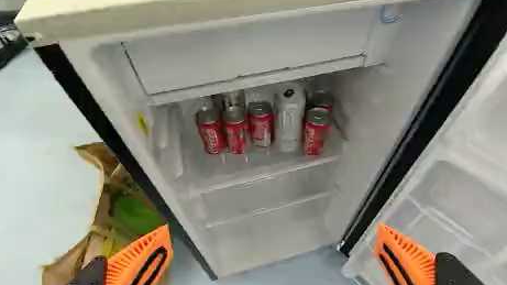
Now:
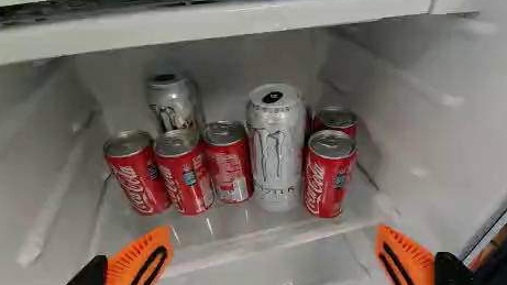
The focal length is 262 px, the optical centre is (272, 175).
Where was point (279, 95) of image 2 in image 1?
[292, 91]
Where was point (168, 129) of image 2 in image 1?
[227, 105]
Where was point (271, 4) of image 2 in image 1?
[295, 71]
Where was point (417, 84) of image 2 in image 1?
[363, 86]
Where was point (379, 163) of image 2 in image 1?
[345, 124]
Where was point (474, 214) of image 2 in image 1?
[382, 153]
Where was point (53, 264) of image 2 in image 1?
[183, 178]
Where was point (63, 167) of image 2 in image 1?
[174, 129]
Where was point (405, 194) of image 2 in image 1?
[357, 142]
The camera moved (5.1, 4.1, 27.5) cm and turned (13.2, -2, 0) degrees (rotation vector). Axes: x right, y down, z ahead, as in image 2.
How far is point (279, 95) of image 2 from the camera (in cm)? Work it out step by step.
Match in image 1: (292, 91)
Lens distortion: small
Without the rotation = (292, 91) rotated by (-13.2, 2, 0) degrees = (300, 154)
Parallax in y = 154 - 95 = 59 px
Pixels from centre = 154 - 175 = -21 px
Depth = (focal length * move down - pixels from centre * move ahead) / parallax = (262 * 4.1 - (-21) * 27.5) / 59 = (1074.2 - (-577.5)) / 59 = 1651.7 / 59 = 28.0 cm
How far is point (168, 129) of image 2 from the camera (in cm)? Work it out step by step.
Match in image 1: (227, 105)
Lens distortion: small
Without the rotation = (227, 105) rotated by (-13.2, 2, 0) degrees = (238, 167)
Parallax in x = 238 - 168 = 70 px
Pixels from centre = 238 - 272 = -34 px
Depth = (focal length * move right - pixels from centre * move ahead) / parallax = (262 * 5.1 - (-34) * 27.5) / 70 = (1336.2 - (-935)) / 70 = 2271.2 / 70 = 32.4 cm
